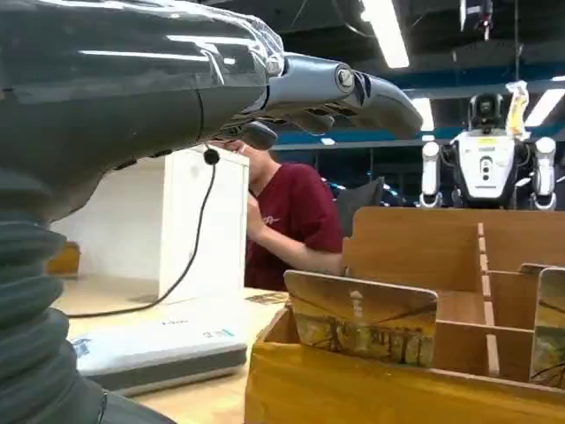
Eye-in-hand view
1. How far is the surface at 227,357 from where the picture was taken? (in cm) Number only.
30.2
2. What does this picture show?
A dark robotic hand reaches over a table with a compartmented box holding picture cards, while a person sits behind a white panel and a humanoid robot stands in the background.
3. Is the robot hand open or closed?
The hand looks open, with its fingers stretched out.
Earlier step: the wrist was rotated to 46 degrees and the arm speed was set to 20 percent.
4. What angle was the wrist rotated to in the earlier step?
46 degrees
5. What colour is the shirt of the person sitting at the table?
The shirt is dark red.
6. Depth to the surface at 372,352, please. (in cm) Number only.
14.5
